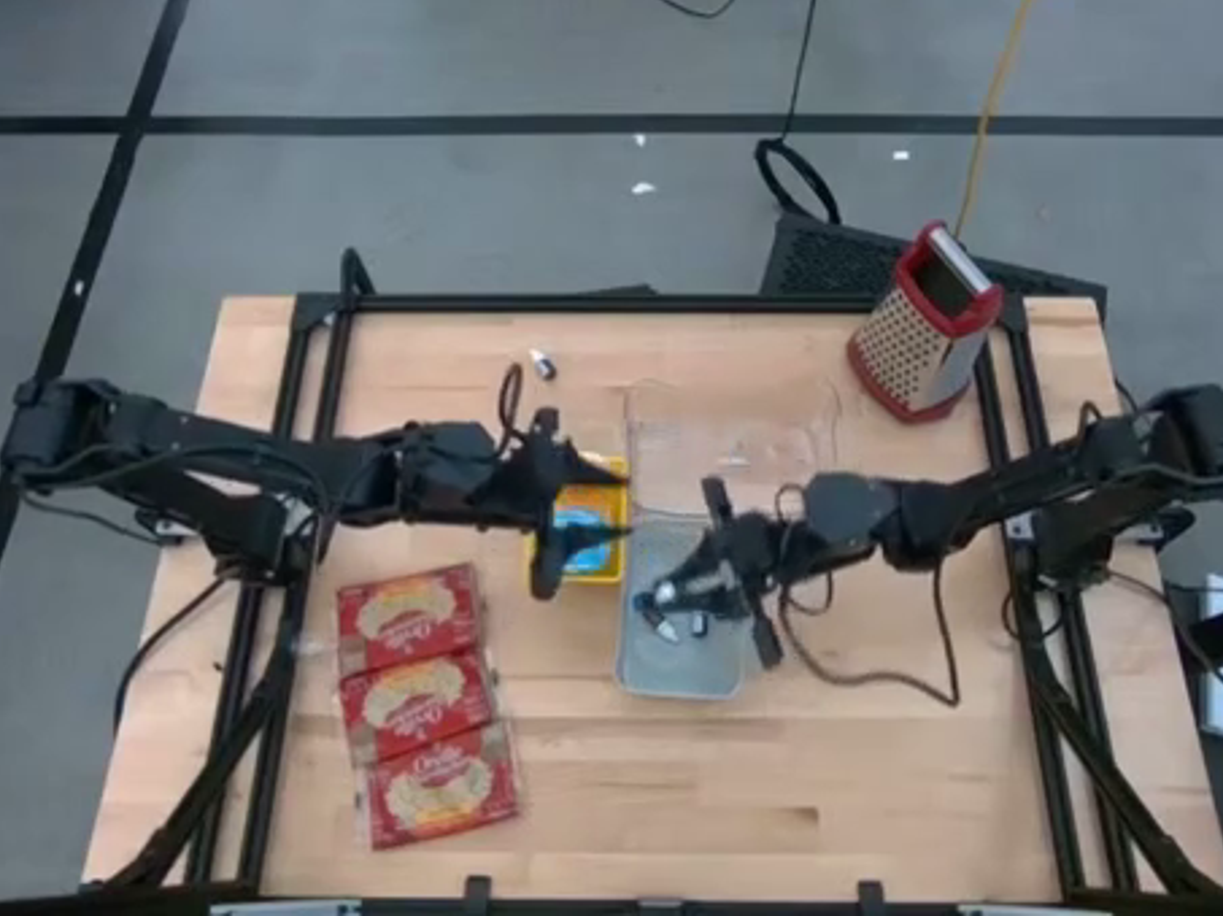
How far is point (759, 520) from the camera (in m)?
0.74
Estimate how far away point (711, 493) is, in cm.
81.2
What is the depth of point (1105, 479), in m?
0.68
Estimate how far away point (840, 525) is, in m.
0.71
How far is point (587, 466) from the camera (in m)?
0.84
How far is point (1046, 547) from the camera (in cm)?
91.2
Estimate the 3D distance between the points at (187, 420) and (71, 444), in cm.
9.6
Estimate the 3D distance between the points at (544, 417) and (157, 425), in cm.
32.6
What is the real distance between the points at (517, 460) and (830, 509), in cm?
27.8
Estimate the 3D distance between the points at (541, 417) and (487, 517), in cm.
11.2
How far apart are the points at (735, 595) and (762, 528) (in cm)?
8.3
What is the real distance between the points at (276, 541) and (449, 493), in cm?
32.0
